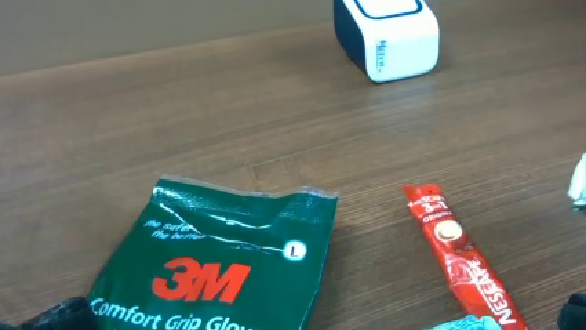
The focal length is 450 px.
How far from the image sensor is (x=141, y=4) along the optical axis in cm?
54.8

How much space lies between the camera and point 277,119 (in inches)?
17.22

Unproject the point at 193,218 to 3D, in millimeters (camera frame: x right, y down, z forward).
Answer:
(-67, 36, 311)

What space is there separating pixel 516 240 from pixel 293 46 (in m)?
0.369

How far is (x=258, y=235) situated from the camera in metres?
0.292

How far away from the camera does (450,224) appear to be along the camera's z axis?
0.970ft

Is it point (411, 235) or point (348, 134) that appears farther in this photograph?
point (348, 134)

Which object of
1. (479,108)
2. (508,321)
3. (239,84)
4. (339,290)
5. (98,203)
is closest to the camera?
(508,321)

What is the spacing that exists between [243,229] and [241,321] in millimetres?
70

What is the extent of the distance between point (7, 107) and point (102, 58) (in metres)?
0.123

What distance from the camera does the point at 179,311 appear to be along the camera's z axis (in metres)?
0.254

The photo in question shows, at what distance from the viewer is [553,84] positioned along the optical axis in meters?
0.455

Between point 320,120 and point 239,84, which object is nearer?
point 320,120

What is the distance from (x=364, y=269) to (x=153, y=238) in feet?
0.458

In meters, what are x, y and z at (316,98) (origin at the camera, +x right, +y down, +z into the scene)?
(0.025, -0.068, 0.463)

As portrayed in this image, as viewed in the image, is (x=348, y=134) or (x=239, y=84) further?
(x=239, y=84)

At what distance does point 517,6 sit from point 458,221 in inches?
18.63

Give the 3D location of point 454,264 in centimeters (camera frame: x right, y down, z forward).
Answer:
(10.2, 6.3, 27.6)

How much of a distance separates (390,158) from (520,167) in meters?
0.107

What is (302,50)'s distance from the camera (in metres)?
0.556

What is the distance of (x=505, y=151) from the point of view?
37.6 cm

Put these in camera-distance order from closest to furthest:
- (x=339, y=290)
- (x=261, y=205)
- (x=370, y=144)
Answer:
(x=339, y=290)
(x=261, y=205)
(x=370, y=144)

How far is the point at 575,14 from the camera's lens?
0.601 metres
